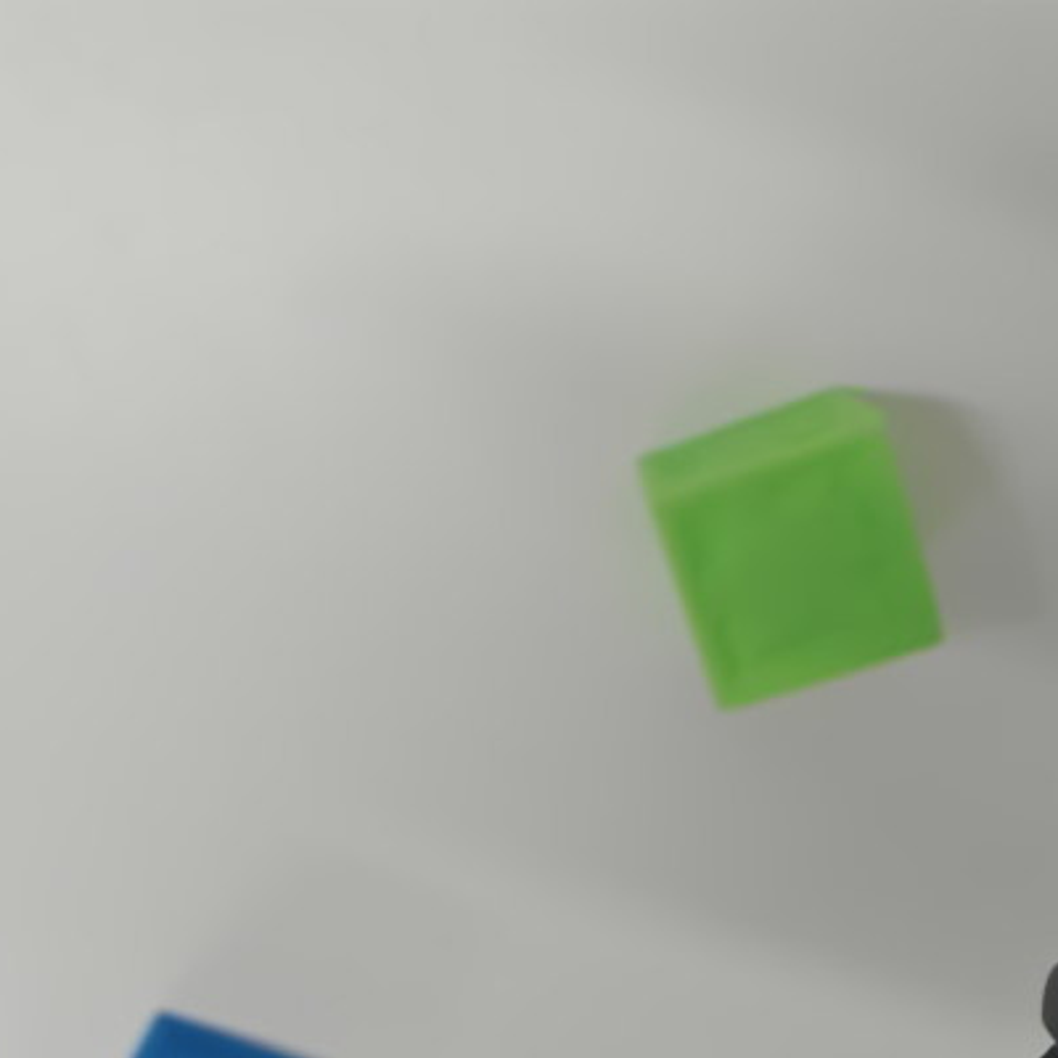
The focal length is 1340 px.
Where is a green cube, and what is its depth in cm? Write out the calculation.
Pixel: (784, 514)
Endpoints: (678, 583), (907, 509)
Apparent size = sqrt((907 - 678)^2 + (583 - 509)^2) = 241 px
True size ≈ 5.4 cm
Distance from the camera = focal length * true size / apparent size = 1340 * 5.4 / 241 = 30.0 cm
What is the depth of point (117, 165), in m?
0.332
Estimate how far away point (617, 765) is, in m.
0.374
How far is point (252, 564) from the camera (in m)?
0.359
